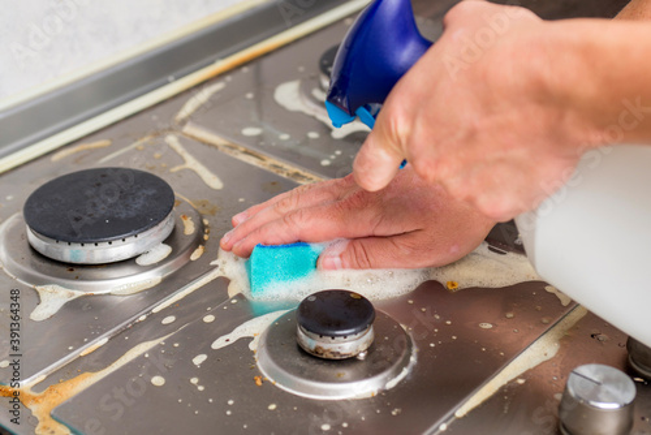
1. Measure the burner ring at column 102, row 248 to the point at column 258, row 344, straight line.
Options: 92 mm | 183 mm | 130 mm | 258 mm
130 mm
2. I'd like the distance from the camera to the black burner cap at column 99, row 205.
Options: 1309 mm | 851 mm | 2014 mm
851 mm
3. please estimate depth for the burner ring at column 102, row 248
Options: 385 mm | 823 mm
823 mm
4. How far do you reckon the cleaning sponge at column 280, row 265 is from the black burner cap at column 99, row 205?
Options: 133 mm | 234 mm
133 mm
